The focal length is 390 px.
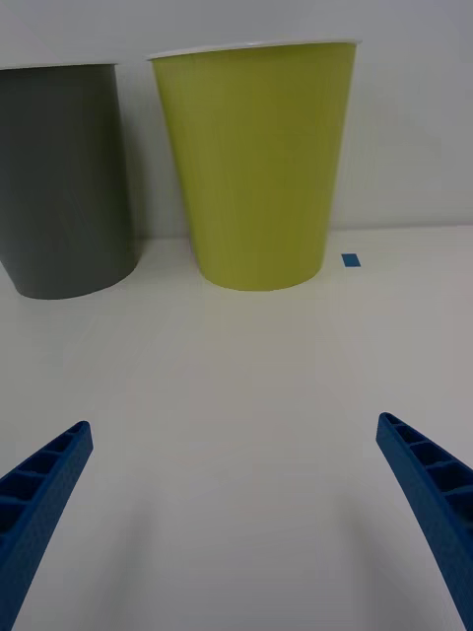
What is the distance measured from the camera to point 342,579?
18.9cm

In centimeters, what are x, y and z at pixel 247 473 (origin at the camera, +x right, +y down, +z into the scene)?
(0.8, 9.9, 24.2)

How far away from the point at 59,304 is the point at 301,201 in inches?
11.40

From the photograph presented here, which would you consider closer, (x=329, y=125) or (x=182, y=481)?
(x=182, y=481)

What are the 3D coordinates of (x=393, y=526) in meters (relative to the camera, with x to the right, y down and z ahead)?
(0.086, 0.115, 0.209)

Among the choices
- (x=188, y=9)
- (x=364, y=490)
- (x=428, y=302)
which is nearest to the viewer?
(x=364, y=490)

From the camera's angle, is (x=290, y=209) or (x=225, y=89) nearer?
(x=225, y=89)

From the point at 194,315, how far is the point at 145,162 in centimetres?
26.0

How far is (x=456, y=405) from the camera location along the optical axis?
0.28 m

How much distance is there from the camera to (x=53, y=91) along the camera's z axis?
33.5 cm

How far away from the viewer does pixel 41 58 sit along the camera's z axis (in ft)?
1.52

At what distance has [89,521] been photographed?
222mm

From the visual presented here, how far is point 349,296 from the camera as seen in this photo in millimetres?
414

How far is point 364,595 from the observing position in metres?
0.18

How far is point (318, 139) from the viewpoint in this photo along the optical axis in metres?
0.35

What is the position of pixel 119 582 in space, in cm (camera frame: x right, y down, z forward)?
(-5.9, 13.5, 19.4)

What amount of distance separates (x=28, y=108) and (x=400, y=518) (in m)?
0.42

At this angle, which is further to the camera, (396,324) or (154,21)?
(154,21)

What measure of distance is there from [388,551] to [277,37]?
0.51 meters

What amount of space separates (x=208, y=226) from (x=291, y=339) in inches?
5.99

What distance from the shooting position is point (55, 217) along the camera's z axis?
39.6cm

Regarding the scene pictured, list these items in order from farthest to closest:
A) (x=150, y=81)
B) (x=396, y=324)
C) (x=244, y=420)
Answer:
(x=150, y=81) > (x=396, y=324) > (x=244, y=420)

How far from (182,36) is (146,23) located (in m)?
0.04
